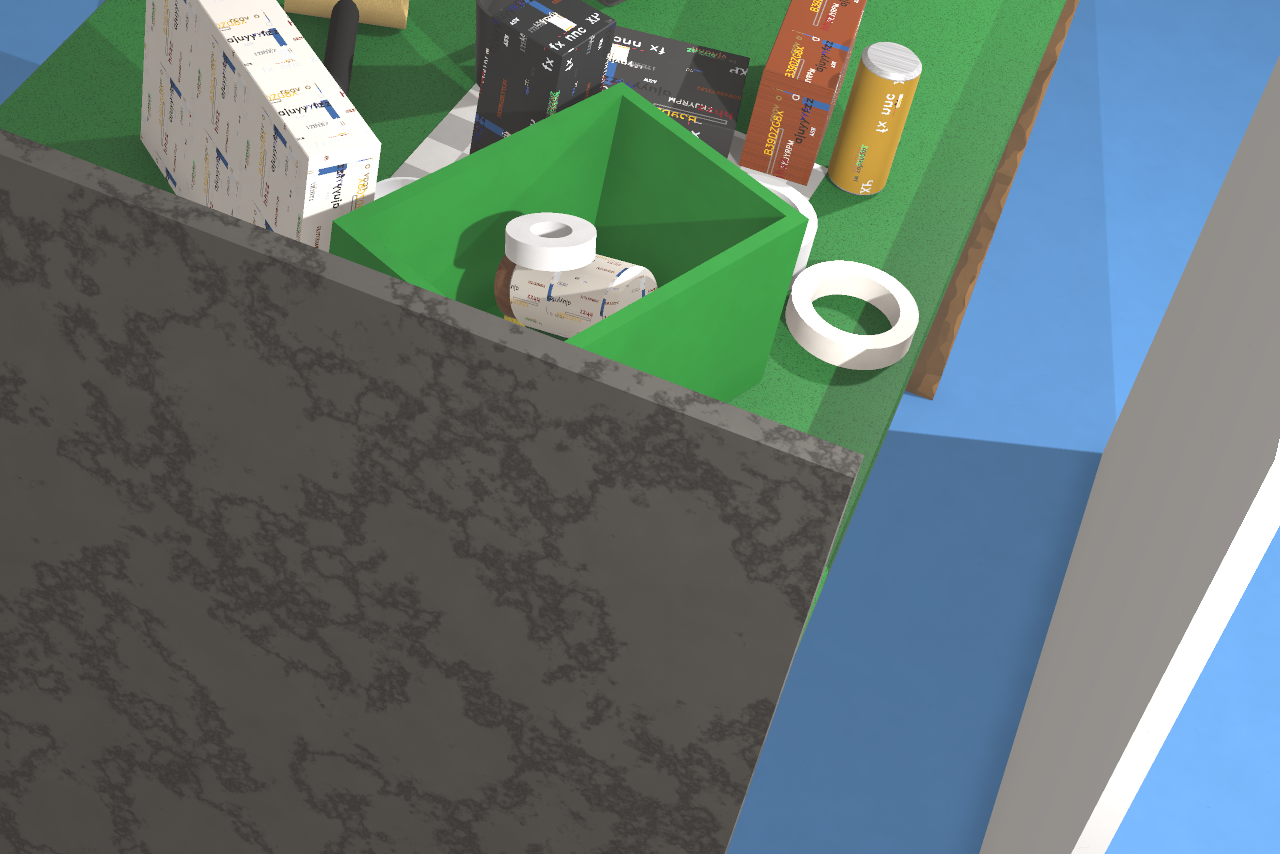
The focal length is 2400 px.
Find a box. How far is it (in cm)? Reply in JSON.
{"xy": [252, 118], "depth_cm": 177.2}
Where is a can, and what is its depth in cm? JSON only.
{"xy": [874, 118], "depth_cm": 205.9}
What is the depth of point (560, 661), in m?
1.470
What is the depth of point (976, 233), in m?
2.807
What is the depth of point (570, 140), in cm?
186.2
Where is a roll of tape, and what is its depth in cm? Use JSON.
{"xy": [550, 241], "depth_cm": 177.4}
